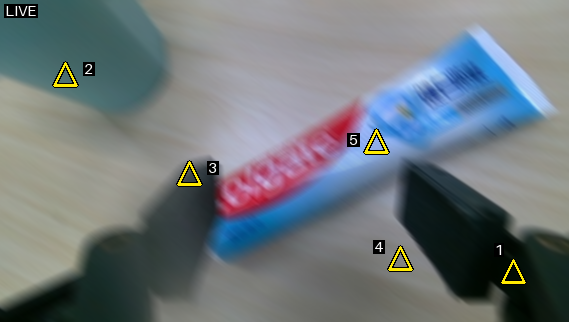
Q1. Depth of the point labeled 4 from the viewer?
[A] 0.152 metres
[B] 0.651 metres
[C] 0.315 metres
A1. [A] 0.152 metres

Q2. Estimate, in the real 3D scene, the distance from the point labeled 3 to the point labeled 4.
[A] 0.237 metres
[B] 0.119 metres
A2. [B] 0.119 metres

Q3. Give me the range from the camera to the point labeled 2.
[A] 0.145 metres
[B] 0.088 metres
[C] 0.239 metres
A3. [A] 0.145 metres

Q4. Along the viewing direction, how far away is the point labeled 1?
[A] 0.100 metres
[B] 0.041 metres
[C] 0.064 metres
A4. [C] 0.064 metres

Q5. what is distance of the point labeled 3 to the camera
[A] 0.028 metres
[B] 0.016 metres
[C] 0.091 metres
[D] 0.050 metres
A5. [C] 0.091 metres

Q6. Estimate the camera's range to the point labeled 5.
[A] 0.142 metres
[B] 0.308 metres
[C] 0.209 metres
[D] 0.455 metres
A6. [A] 0.142 metres

